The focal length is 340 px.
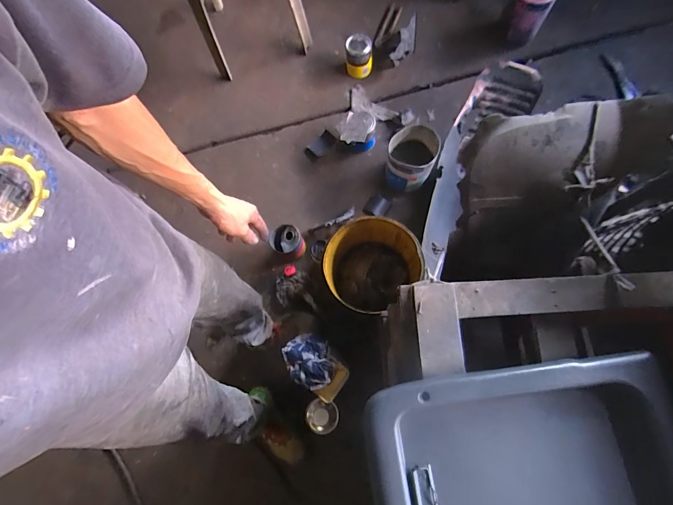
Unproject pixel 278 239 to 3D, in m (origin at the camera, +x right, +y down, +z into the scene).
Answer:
(-0.195, -0.044, 1.156)

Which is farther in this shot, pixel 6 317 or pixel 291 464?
pixel 291 464

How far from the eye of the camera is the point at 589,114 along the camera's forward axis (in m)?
0.58

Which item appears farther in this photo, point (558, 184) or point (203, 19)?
point (203, 19)

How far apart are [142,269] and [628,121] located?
2.470ft

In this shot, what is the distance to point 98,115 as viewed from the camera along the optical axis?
0.34 m

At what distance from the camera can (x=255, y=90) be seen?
4.664 feet

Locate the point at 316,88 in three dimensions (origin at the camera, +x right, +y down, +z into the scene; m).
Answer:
(-0.084, -0.678, 1.413)

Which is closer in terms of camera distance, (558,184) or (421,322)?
(421,322)

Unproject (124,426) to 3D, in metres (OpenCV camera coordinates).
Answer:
(-0.305, 0.249, 0.491)

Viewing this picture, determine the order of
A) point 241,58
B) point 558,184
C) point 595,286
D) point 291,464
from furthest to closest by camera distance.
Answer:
point 241,58, point 291,464, point 558,184, point 595,286

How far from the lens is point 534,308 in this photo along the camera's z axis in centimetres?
54.0

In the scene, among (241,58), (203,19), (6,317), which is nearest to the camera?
(6,317)

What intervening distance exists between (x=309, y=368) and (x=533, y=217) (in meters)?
0.63

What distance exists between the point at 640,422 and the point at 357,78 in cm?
136.7

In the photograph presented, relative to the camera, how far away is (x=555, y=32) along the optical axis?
49.83 inches

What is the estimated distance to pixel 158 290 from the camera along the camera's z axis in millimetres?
397

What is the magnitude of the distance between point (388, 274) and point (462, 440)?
0.64 meters

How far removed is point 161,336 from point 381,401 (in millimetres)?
314

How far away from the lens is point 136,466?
1.13 metres

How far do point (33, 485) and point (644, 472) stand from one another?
153.2 centimetres

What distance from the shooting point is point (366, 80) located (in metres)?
1.44

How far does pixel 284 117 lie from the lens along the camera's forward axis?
4.564 feet
